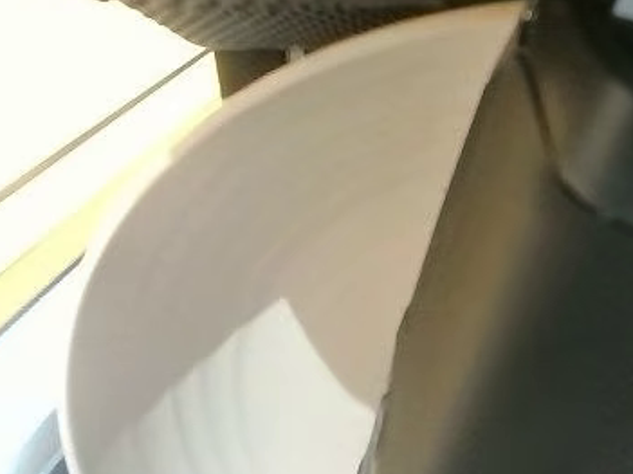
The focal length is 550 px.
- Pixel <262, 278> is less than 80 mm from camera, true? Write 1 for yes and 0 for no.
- 0
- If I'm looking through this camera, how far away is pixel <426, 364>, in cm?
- 7.0 cm, roughly.
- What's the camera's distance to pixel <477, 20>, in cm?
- Somewhere near 6.7 cm.
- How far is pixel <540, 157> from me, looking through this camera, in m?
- Depth: 0.052 m.
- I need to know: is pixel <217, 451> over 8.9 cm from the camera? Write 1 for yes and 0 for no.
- 1
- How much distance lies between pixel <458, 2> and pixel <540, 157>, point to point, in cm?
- The distance is about 2.4 cm.
